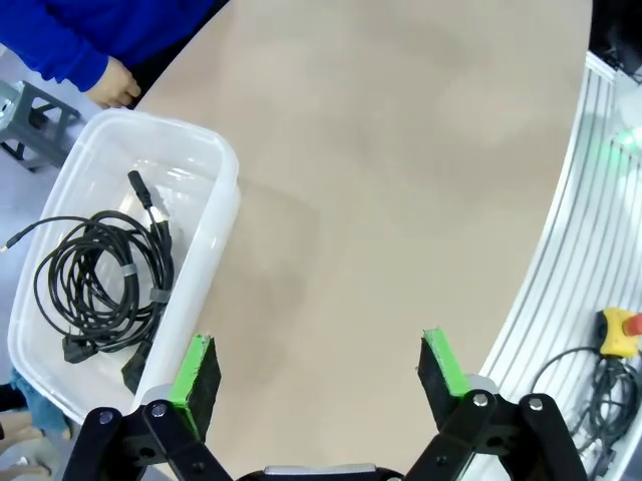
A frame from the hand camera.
Q1. Is pixel column 245, row 433 nearer to the point the photo was taken from than pixel column 279, row 154? Format: JSON
A1. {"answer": true}

Q2. Can you see whether pixel column 479, row 232 or pixel column 445, row 20 is farther from the camera? Format: JSON
A2. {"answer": "pixel column 445, row 20"}

Q3. Using depth, how far is pixel column 266, row 166 from the yellow button box at column 618, row 332 (m)? Format: JSON
A3. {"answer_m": 0.625}

Q4. How far off is pixel column 445, row 20 from pixel column 245, row 433 (m)? Format: JSON
A4. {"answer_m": 0.666}

Q5. depth of the yellow button box at column 618, row 332
I need it in m. Format: JSON
A5. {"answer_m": 0.454}

Q6. What's the distance to pixel column 311, row 28 from the camera position (m)? Format: JSON
A6. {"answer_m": 0.492}

Q7. How far does pixel column 519, row 340 lie from the point of view of this shot (m)? Format: JSON
A7. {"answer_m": 0.527}

